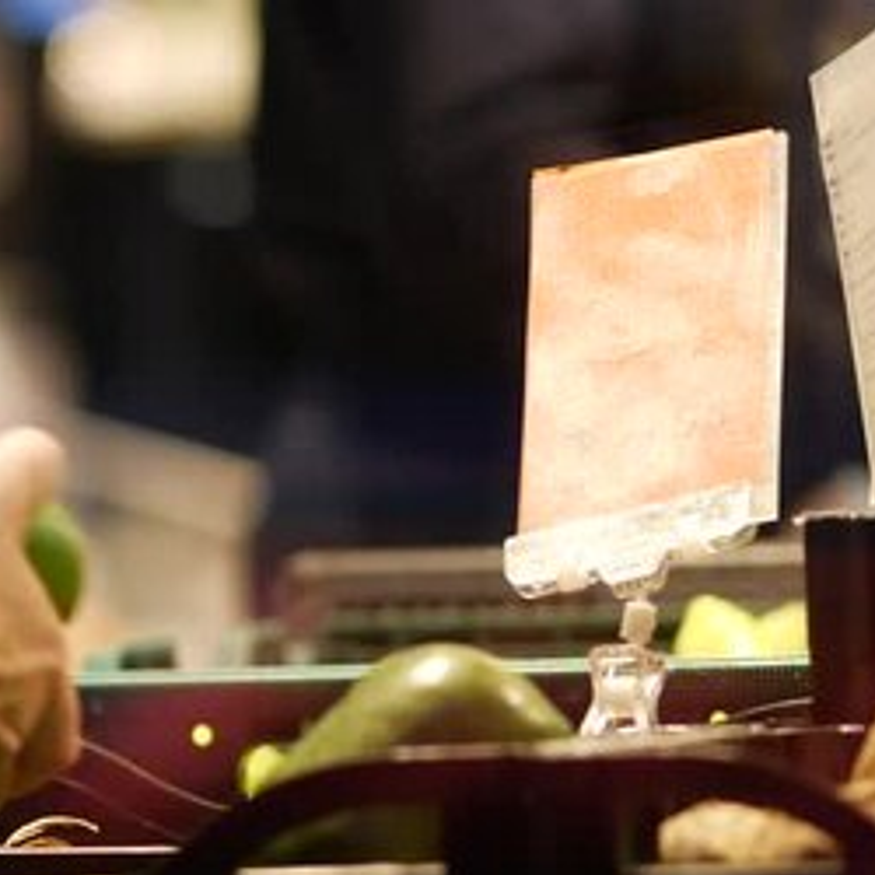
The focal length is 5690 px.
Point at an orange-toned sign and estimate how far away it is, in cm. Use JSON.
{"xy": [652, 358], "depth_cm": 221.8}
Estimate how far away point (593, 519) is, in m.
2.220
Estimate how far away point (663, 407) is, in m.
2.211
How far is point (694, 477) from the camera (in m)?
2.195
